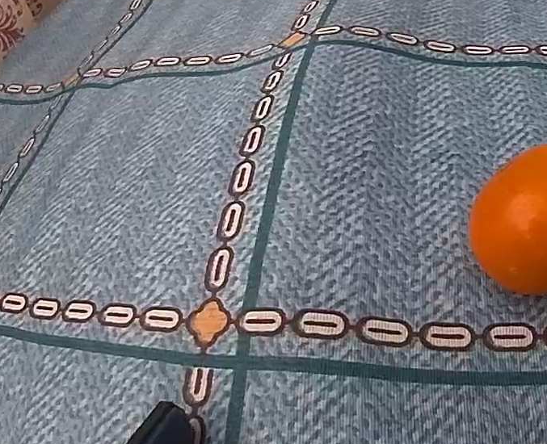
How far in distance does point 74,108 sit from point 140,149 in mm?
65

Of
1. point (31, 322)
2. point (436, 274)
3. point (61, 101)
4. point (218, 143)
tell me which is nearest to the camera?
point (436, 274)

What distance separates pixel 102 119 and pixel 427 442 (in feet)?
0.608

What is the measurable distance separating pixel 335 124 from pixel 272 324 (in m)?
0.075

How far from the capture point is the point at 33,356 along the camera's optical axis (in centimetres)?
14.2

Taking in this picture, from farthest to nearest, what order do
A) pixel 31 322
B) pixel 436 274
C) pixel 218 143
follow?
1. pixel 218 143
2. pixel 31 322
3. pixel 436 274

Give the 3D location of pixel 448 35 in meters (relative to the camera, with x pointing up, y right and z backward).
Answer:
(0.083, 0.072, -0.195)

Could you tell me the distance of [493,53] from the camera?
0.598 feet

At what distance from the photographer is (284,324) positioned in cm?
12.6

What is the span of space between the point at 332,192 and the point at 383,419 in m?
0.070

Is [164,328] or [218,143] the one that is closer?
[164,328]

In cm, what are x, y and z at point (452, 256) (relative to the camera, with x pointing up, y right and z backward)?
(-0.9, 4.9, -12.9)

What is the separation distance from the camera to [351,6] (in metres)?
0.221

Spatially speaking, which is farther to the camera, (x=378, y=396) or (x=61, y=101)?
(x=61, y=101)

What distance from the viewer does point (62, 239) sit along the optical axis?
0.171 metres

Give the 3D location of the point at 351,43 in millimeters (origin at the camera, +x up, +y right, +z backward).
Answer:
(74, 30, -196)

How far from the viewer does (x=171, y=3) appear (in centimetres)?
27.8

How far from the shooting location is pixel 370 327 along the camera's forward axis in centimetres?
12.0

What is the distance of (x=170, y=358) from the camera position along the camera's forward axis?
0.129 meters

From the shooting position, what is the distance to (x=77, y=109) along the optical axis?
22.7cm

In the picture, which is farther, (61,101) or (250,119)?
(61,101)

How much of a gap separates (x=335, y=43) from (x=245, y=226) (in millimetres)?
96

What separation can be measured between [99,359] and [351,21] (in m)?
0.171
